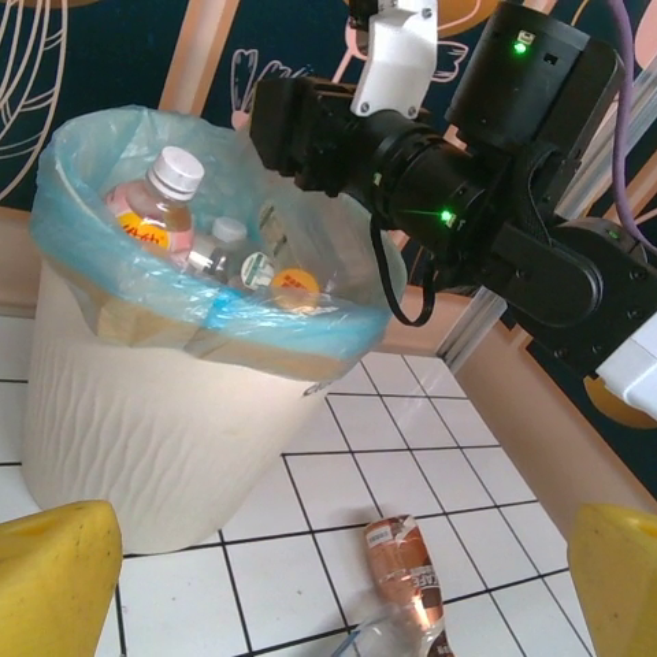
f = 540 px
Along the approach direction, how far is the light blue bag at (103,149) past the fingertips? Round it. Approximately 33 cm
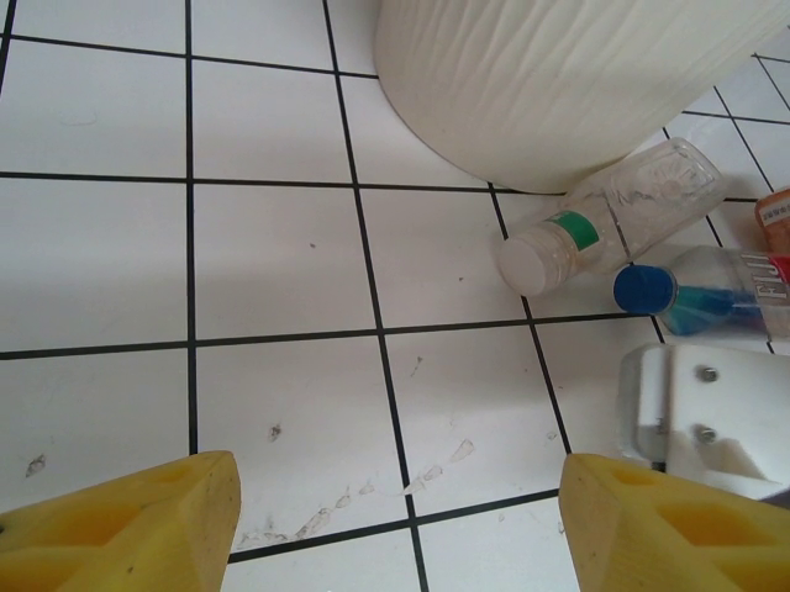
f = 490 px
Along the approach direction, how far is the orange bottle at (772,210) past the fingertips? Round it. Approximately 31 cm
